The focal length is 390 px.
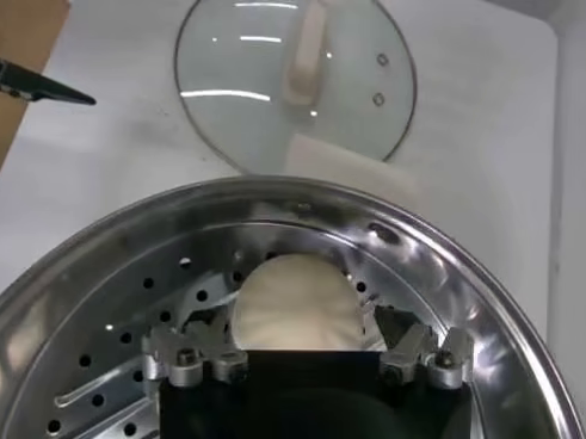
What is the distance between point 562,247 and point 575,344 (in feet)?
0.35

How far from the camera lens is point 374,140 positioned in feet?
1.49

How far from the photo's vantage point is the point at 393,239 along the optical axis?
0.875 feet

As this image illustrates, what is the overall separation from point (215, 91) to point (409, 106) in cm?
23.1

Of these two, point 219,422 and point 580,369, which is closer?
point 219,422

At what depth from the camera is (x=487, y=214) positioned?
46.2 cm

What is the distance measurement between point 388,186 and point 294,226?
0.21m

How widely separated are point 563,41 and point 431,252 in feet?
1.51

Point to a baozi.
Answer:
(295, 307)

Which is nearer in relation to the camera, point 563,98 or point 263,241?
point 263,241

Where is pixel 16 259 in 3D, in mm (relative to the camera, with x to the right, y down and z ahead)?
(-263, 38, 362)

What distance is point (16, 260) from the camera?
36.1 centimetres

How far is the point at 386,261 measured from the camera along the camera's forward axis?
0.899ft

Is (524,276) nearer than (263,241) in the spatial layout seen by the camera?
No

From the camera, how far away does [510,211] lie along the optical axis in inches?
18.41

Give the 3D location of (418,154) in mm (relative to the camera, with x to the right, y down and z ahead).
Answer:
(148, -77, 465)

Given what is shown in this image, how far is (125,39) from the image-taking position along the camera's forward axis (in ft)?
1.43

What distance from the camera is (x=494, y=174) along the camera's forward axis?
18.80 inches
